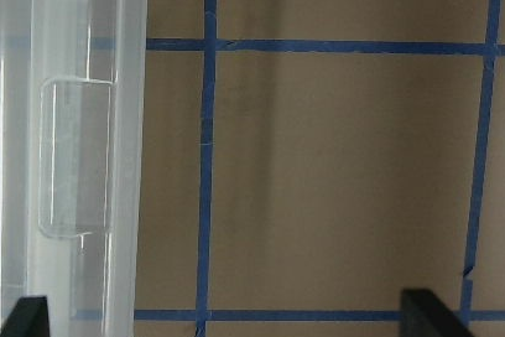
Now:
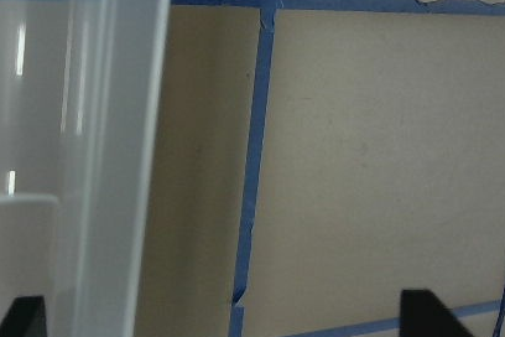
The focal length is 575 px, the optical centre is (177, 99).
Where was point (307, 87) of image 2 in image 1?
out of view
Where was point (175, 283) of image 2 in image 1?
[419, 253]
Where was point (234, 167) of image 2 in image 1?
[465, 169]
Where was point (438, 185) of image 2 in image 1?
out of view
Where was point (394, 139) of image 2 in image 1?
out of view
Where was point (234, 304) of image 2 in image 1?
[465, 277]
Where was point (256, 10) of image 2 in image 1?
[481, 57]
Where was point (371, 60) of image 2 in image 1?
out of view
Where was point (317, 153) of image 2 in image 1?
out of view
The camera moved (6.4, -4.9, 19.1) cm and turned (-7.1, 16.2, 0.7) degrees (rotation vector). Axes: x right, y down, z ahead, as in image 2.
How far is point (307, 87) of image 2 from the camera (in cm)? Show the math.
Same point in image 1: out of view, so can't triangulate
Depth by eye ~ 35.8 cm
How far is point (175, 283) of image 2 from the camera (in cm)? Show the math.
Same point in image 1: (419, 253)
Lens distortion: small
Corrected for the turn = (419, 253) rotated by (7.1, -16.2, -0.7) degrees = (242, 168)
Shift in y = 168 - 283 = -115 px
Pixels from centre = 168 - 99 = 69 px
Depth = (focal length * move down - pixels from centre * move ahead) / shift = (575 * (-4.9) - 69 * 19.1) / (-115) = (-2817.5 - 1317.9) / (-115) = -4135.4 / (-115) = 36.0 cm
